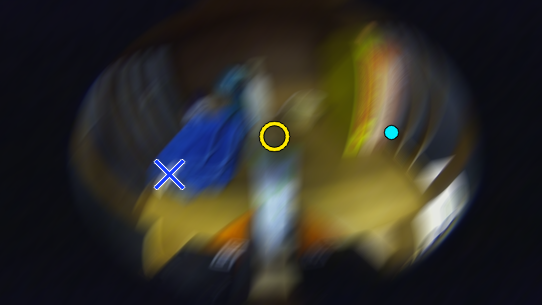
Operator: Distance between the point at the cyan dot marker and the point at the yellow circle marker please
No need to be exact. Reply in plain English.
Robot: My estimate is 28 cm.
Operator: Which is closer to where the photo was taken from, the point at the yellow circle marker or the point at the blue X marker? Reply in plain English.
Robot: Looks like the point at the blue X marker.
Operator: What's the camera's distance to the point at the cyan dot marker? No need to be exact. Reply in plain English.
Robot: I'd estimate 22 cm.
